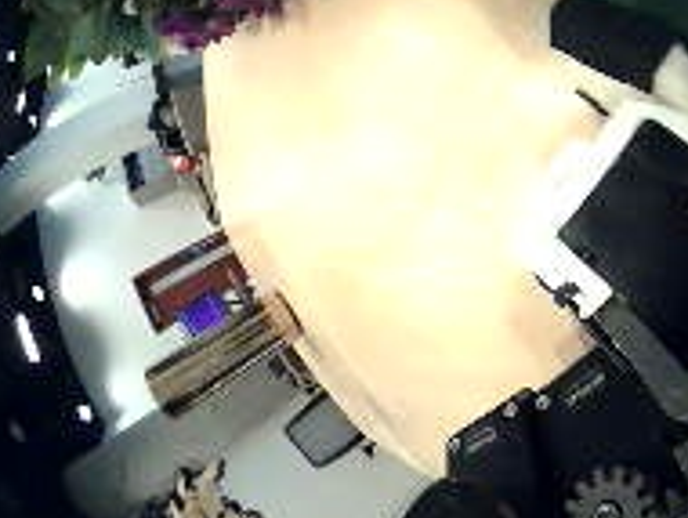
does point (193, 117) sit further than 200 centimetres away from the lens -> Yes
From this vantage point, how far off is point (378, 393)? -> 32.1 centimetres
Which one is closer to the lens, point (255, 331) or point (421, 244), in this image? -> Point (421, 244)
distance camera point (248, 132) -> 25.8 centimetres
